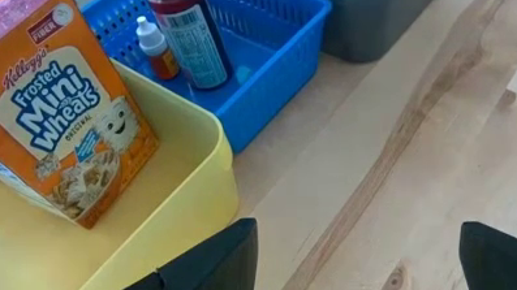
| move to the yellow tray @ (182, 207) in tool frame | left 74 mm / down 30 mm / forward 79 mm |
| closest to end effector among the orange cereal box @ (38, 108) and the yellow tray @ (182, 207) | yellow tray |
